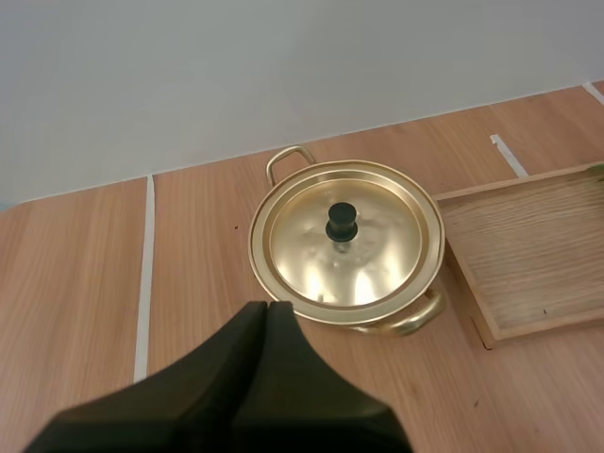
What is the depth value of the black knob at (342,224)? Answer in m. Just the number.
Answer:
0.295
Work out whether pixel (334,97) or the gold pot at (346,247) is the more distant one.
Answer:
pixel (334,97)
need distance the black knob at (342,224) to the gold pot at (346,247)
Answer in m. Just the number.
Answer:
0.024
Pixel (451,283) and pixel (114,157): which is further from the camera?
Answer:
pixel (114,157)
What depth would a depth sensor at the camera report for pixel (591,172)? Answer in m. Just the number.
Answer:
0.400
Quick one: depth of pixel (309,179)? Answer in m. Just the number.
Answer:
0.360
What's the camera's distance to pixel (209,81)? Answer in m. Just the number.
Answer:
0.397
Estimate the distance that separates pixel (209,81) and pixel (515,220). Answer in m. Just the number.
Answer:
0.360
